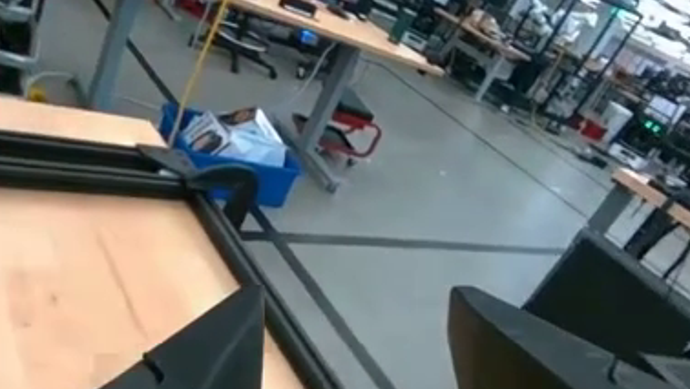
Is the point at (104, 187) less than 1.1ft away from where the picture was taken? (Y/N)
N
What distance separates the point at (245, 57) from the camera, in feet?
14.1ft
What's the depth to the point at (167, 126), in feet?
8.1ft
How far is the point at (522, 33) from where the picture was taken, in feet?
18.2ft
